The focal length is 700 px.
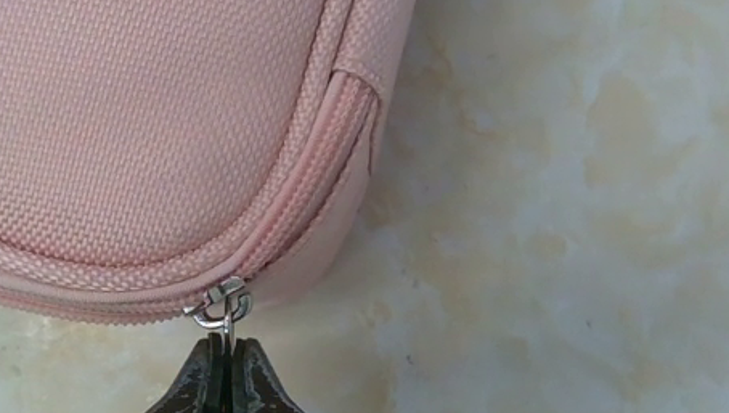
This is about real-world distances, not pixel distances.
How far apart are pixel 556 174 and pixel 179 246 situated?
126mm

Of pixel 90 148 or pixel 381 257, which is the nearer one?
pixel 90 148

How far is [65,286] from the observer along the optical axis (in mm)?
119

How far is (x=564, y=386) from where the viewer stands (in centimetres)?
20.4

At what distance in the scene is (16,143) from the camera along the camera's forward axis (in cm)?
12.0

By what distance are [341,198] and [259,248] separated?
0.021 m

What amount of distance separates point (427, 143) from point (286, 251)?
87 millimetres

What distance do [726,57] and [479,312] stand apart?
0.331 ft

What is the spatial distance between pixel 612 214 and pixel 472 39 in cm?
6.5

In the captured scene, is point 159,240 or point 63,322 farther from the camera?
point 63,322

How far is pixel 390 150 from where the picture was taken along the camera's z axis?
0.697ft

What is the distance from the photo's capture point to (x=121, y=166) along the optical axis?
4.84 inches

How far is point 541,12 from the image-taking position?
0.220 m

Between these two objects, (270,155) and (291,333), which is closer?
(270,155)

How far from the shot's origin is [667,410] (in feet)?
0.671

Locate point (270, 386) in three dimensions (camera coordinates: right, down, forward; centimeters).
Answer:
(-1.5, 2.9, 11.0)

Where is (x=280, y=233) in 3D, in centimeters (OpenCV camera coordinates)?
(-1.6, 0.5, 13.2)

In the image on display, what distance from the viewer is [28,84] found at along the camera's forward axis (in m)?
0.121

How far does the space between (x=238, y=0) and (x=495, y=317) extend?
0.120 m

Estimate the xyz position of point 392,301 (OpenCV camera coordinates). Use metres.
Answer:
(0.008, 0.028, 0.206)

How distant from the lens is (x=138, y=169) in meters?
0.123
